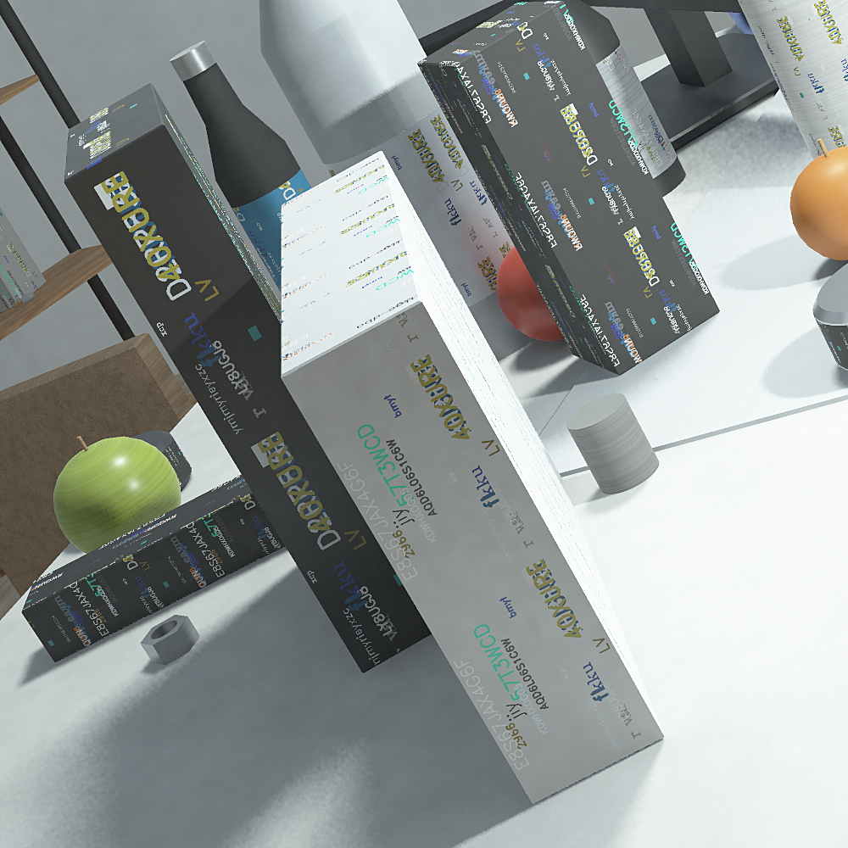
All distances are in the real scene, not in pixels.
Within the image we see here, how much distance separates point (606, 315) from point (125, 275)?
324 millimetres

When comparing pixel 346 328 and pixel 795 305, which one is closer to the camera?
pixel 346 328

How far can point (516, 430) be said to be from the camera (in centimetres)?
84.3

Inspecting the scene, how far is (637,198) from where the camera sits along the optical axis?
1090mm

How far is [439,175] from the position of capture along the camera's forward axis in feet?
3.973

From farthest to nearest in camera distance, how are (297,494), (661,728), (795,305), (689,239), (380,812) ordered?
(689,239)
(795,305)
(297,494)
(380,812)
(661,728)

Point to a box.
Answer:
(232,357)

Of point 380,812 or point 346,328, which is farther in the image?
point 380,812

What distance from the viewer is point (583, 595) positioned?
2.392 ft

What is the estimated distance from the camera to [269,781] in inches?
34.89

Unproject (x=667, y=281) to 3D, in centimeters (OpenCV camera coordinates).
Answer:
(13.5, -7.9, 110.4)

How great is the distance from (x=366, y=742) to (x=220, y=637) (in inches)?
8.53

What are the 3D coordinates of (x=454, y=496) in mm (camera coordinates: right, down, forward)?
(11, 26, 714)

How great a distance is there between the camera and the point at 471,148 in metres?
1.116

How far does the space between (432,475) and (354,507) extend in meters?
0.207

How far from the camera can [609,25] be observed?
1.362 m

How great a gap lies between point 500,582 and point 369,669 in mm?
225

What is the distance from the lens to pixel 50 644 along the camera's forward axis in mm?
1161
